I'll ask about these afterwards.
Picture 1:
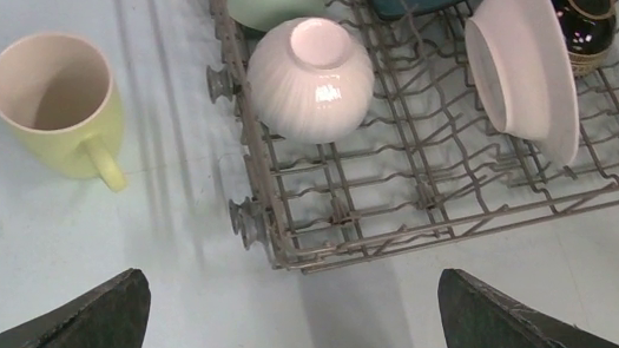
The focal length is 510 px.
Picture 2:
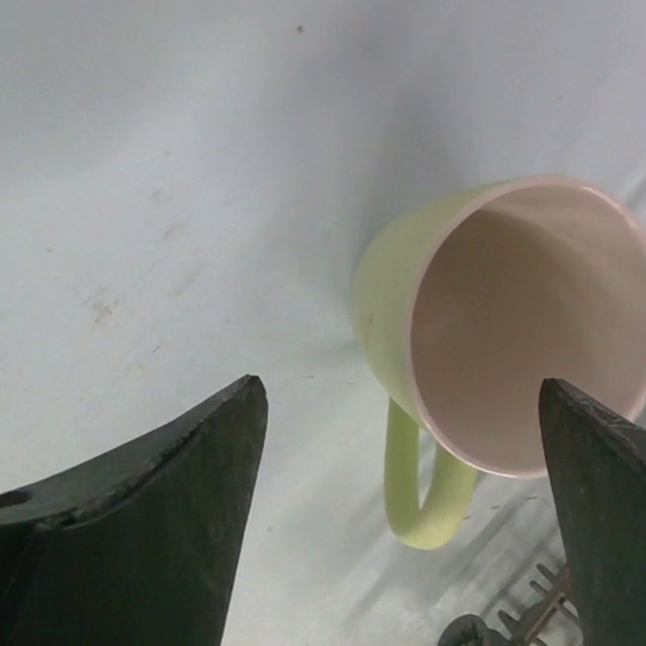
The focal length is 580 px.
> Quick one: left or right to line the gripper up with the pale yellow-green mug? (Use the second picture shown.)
Right
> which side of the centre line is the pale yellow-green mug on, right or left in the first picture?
Left
